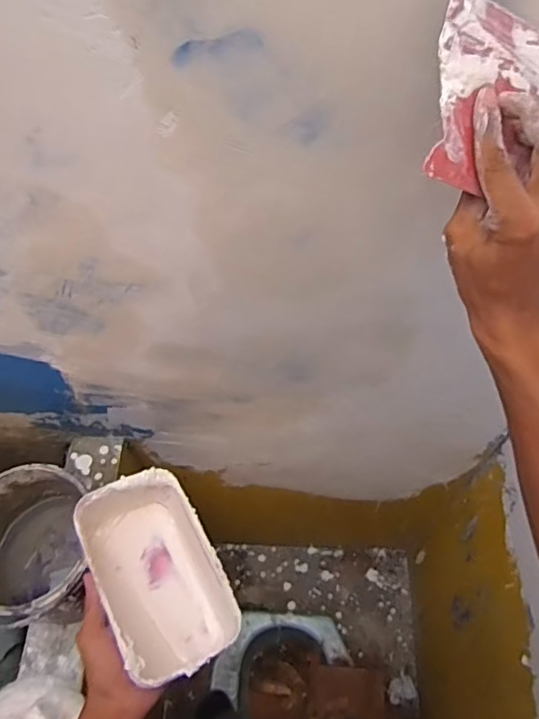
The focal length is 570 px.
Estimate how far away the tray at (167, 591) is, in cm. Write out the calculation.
Edge pixels: (122, 476), (193, 674)
Real size ≈ 21.0 cm
Size in pixels = √((193 − 122)² + (674 − 476)²) = 210 px
Distance = focal length × real size / size in pixels = 570 × 21.0 / 210 = 57.0 cm
